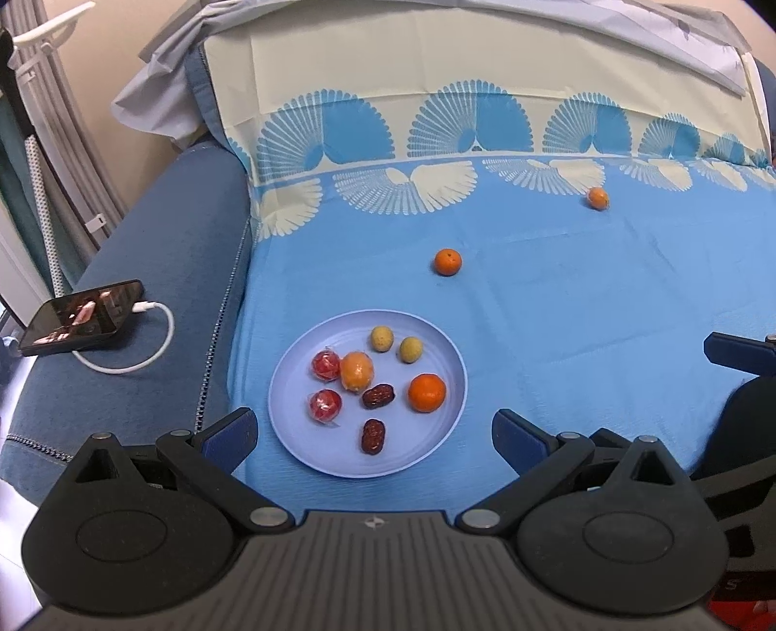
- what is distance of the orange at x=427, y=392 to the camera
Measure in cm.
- The orange at x=427, y=392 appears at a camera distance of 33.9 centimetres.
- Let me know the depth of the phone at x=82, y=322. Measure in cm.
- Measured from the camera, the phone at x=82, y=322 is 25.8 centimetres away.
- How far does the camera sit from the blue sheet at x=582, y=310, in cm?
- From the lens, the blue sheet at x=582, y=310 is about 40.7 centimetres away.
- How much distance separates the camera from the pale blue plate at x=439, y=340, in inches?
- The pale blue plate at x=439, y=340 is at a depth of 15.3 inches.
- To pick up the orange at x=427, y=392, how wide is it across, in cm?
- In reality, the orange at x=427, y=392 is 3.7 centimetres wide.
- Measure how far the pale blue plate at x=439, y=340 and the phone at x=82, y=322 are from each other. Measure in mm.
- The pale blue plate at x=439, y=340 and the phone at x=82, y=322 sit about 372 millimetres from each other.
